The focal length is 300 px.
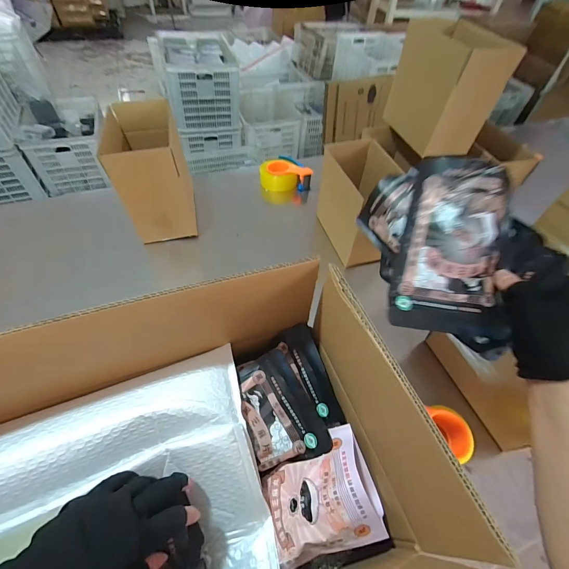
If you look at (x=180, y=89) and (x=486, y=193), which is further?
(x=180, y=89)

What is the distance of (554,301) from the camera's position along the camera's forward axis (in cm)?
31.3

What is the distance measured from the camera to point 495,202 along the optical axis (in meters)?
0.321

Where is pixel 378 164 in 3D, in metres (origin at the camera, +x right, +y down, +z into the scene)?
(0.249, -0.320, 0.805)

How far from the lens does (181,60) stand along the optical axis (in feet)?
5.344

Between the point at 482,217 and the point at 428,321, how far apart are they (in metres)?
0.125

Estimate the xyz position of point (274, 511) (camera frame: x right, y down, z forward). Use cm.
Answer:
(-1.1, 26.9, 35.9)

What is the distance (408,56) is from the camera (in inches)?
28.48

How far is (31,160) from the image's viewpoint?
1.619m

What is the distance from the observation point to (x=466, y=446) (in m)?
0.524

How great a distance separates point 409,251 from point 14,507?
48.3cm

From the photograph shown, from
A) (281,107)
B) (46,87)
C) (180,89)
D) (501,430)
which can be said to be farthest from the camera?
(281,107)

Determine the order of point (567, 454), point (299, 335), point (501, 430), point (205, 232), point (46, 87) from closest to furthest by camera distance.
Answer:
point (567, 454) → point (299, 335) → point (501, 430) → point (205, 232) → point (46, 87)

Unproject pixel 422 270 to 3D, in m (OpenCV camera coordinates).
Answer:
(0.153, -0.016, 0.338)

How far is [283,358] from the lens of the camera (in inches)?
15.42

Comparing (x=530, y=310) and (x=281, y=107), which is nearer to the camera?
(x=530, y=310)

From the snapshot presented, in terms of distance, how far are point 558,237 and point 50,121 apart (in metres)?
2.434

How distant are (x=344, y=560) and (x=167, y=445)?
0.255 m

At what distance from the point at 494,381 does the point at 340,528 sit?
0.389 m

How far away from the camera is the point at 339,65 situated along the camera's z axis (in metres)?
2.089

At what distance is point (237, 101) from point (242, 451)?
1.816m

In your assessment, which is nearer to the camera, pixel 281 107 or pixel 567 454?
pixel 567 454

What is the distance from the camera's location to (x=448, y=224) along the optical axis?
327 millimetres
